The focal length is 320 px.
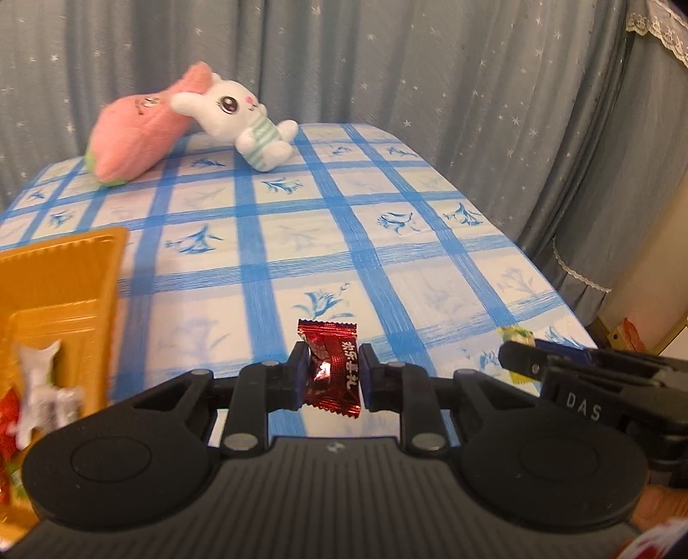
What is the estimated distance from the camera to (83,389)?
0.169 meters

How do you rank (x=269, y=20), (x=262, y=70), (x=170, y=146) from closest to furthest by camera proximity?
(x=170, y=146)
(x=269, y=20)
(x=262, y=70)

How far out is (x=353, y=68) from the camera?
65.2 cm

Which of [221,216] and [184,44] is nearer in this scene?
[221,216]

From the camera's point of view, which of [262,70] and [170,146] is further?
[262,70]

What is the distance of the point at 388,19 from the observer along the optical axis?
57.0 cm

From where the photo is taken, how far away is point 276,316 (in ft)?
0.917

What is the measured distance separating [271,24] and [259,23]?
3.2 cm

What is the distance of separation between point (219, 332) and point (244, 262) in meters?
0.088

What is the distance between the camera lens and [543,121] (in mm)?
816

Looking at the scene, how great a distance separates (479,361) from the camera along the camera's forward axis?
26.1cm

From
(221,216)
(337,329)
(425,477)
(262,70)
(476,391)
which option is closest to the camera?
(425,477)

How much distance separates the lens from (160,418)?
62 millimetres

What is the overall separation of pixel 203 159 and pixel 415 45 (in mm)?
569

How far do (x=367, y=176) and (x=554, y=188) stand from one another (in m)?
1.032

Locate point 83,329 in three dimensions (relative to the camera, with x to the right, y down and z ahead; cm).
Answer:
(-24.1, 5.5, 23.4)

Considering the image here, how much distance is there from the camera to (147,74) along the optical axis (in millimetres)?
532

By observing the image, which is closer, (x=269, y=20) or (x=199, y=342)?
(x=199, y=342)

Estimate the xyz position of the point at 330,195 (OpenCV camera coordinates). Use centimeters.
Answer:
(-0.6, -10.6, 43.2)

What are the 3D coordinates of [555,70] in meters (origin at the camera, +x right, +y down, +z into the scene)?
(0.707, -0.646, 0.692)

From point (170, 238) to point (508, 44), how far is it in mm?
1010

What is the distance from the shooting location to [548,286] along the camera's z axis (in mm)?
343

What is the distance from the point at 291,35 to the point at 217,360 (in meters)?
0.637
